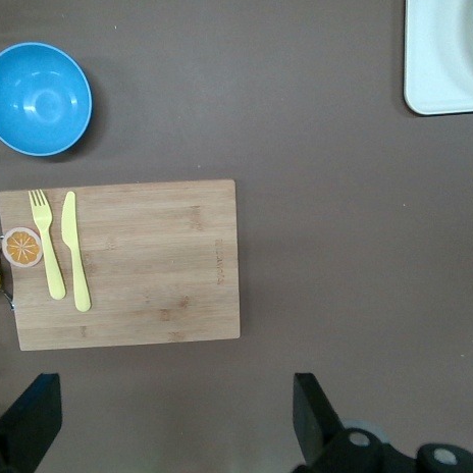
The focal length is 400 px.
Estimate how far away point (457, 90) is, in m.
0.55
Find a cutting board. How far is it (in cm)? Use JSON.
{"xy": [160, 243], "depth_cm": 56.6}
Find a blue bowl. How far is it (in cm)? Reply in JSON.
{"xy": [35, 91], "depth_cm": 52.2}
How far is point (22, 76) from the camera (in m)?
0.51
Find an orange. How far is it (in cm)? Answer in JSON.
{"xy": [21, 244], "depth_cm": 55.5}
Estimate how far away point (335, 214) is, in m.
0.58
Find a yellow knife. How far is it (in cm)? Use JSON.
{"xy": [69, 218], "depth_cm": 55.3}
